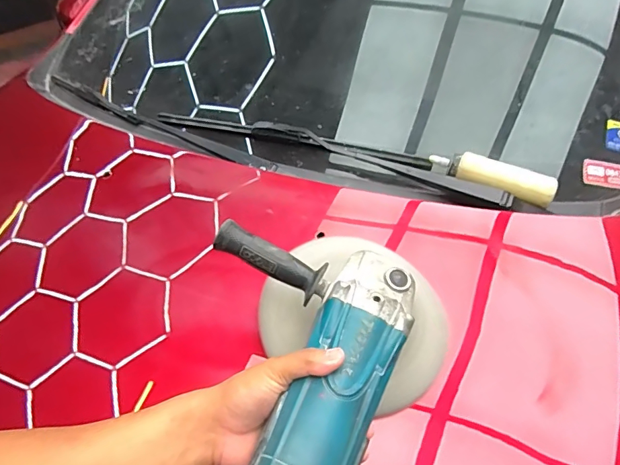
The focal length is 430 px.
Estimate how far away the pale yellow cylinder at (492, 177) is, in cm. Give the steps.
Endpoints: (430, 155), (554, 196)
Actual span ≈ 20.9 cm
Span in pixels = √((554 − 430)² + (196 − 155)²) = 131 px
Depth = focal length × actual span ÷ span in pixels = 430 × 20.9 ÷ 131 = 68.6 cm
